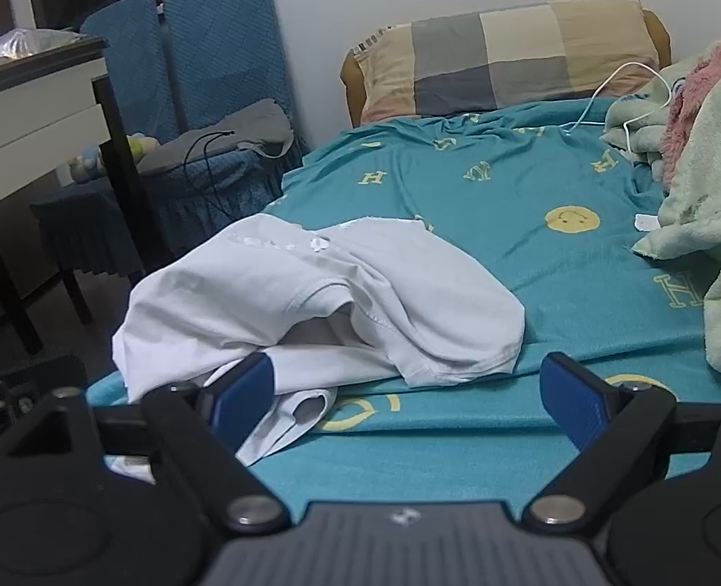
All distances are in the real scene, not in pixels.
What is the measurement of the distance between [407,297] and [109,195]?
3.530ft

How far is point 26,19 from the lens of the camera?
161.3cm

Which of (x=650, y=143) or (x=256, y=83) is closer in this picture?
(x=650, y=143)

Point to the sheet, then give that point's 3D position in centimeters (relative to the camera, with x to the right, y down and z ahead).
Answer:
(503, 209), at (17.8, -10.3, 62.5)

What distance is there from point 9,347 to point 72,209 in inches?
24.37

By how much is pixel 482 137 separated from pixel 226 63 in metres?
0.912

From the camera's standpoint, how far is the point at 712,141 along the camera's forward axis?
0.415 m

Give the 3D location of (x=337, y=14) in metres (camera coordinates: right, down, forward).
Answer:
(-0.076, -0.773, 1.306)

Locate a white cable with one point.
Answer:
(610,78)

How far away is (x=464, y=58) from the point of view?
3.417 feet

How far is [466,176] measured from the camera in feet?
2.415

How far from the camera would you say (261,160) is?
119.0 cm

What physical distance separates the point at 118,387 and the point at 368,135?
2.465 ft

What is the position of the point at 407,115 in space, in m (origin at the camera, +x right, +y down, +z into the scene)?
(0.096, -0.372, 1.047)

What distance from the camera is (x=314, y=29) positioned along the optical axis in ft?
4.431

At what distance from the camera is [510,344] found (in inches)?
14.55

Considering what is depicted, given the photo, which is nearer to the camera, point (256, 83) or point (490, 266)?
point (490, 266)

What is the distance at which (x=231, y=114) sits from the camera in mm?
1477

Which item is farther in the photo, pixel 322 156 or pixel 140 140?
pixel 140 140
